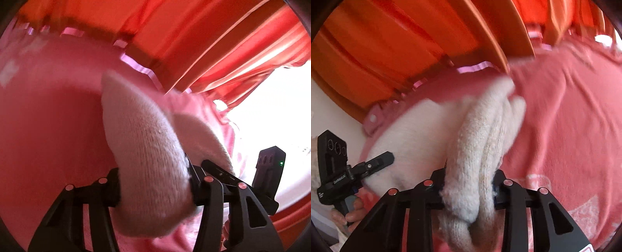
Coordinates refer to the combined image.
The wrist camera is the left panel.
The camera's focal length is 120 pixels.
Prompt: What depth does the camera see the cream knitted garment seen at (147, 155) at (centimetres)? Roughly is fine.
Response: 9 centimetres

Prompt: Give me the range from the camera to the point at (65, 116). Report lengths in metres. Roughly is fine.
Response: 0.19 metres

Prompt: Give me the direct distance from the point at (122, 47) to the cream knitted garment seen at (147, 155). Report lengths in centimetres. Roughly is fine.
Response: 49 centimetres

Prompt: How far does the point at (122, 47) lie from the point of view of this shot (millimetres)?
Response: 399 millimetres

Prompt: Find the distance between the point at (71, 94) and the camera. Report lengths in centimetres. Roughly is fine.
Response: 21 centimetres

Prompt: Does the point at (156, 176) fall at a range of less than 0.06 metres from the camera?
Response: no

